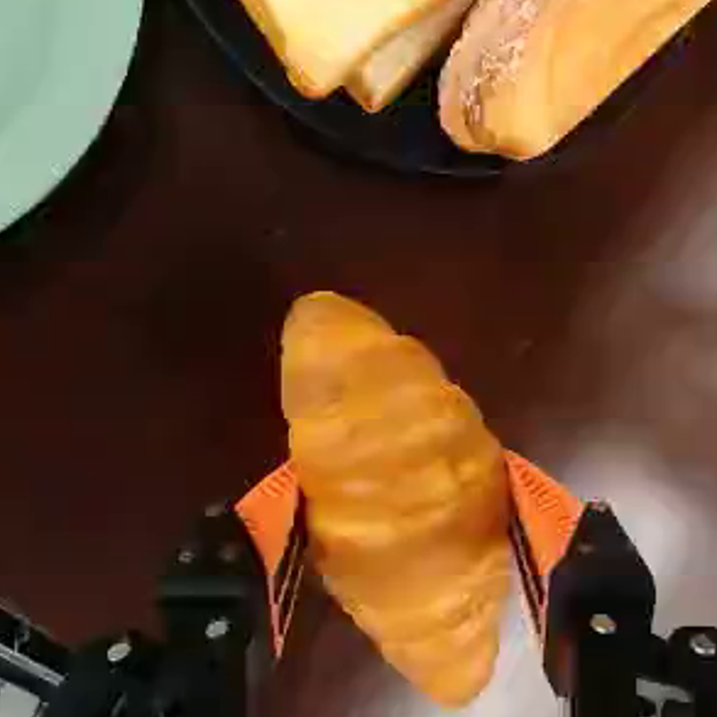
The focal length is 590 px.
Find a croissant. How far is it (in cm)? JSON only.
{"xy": [395, 456], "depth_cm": 16.1}
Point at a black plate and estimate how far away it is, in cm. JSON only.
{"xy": [400, 138], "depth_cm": 25.3}
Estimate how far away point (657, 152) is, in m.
0.30
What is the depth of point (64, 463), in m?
0.24
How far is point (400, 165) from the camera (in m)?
0.25
